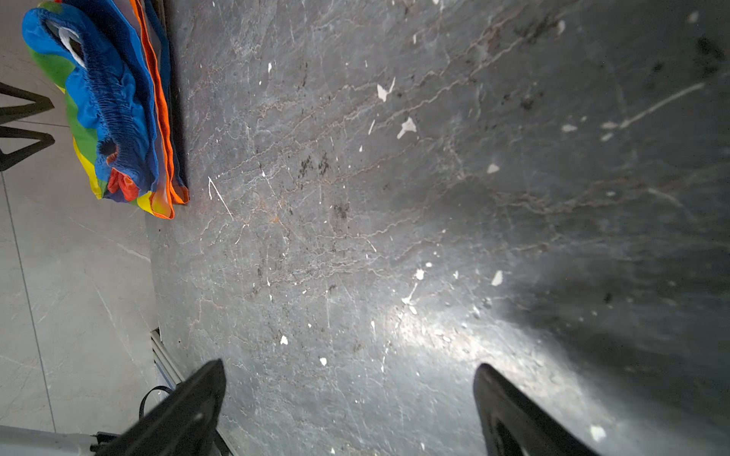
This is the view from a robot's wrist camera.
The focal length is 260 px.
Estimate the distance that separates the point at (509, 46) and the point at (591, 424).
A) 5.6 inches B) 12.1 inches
A)
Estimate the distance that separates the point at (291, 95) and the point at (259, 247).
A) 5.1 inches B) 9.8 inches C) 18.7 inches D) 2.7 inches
A)
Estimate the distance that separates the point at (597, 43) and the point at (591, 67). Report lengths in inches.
0.3 inches
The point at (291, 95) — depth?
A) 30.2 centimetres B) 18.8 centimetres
B)
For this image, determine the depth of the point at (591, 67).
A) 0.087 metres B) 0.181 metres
A)
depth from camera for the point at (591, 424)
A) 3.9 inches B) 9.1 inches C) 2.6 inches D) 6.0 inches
A)
